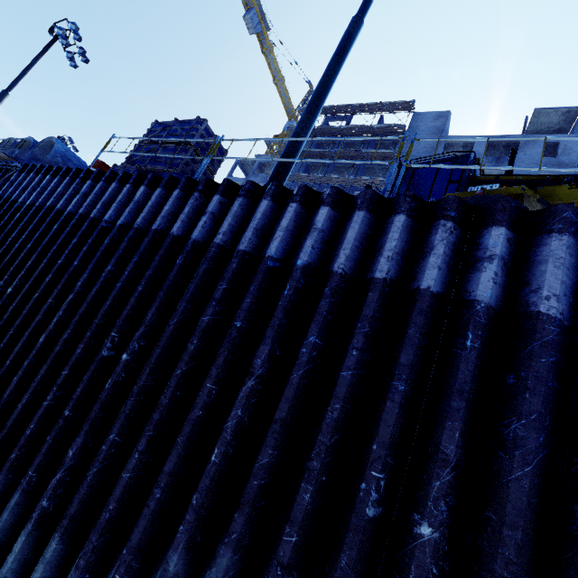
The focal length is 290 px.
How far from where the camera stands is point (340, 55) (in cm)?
659

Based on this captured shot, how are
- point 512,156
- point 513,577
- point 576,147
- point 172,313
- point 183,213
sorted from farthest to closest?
point 576,147
point 512,156
point 183,213
point 172,313
point 513,577

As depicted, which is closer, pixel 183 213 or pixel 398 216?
pixel 398 216

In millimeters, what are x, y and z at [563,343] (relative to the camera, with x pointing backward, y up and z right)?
(-2533, -479, 2403)

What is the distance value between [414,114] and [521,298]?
137 feet

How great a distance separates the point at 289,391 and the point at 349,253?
69.4 inches

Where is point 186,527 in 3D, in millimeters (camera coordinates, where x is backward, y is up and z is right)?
(-2891, -2389, -1025)

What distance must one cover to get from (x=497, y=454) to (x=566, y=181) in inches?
234

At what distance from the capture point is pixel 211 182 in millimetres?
5195

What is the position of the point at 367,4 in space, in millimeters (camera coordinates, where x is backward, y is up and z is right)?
(-7160, 7059, 1935)

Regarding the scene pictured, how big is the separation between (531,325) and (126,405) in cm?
460

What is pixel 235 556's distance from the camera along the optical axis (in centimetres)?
267

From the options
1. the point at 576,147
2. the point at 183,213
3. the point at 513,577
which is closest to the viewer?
the point at 513,577

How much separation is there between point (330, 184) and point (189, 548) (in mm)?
37054

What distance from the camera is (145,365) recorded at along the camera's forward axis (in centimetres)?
402

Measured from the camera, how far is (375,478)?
2.52 m

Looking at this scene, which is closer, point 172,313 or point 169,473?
point 169,473

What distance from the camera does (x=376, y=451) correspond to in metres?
2.60

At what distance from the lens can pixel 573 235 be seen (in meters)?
2.81

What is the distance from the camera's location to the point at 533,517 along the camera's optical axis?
2.15 m

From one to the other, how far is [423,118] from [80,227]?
1594 inches

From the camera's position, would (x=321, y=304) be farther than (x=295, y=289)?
No

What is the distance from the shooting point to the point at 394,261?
333 centimetres
